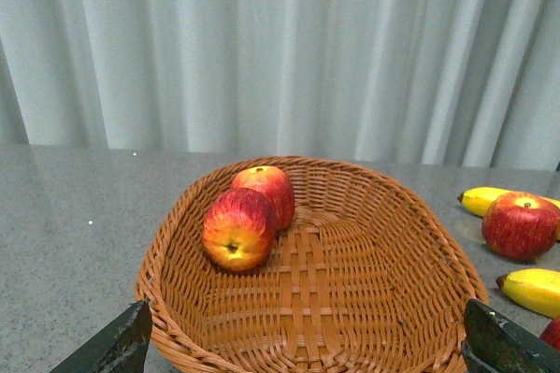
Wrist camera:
If the red apple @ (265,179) were nudged slightly rightward in the image, would it get farther sideways from the yellow banana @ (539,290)?
Answer: no
To set a block down between the red apple and the yellow banana in the image, which side of the yellow banana should it go on, right or left?
Answer: left
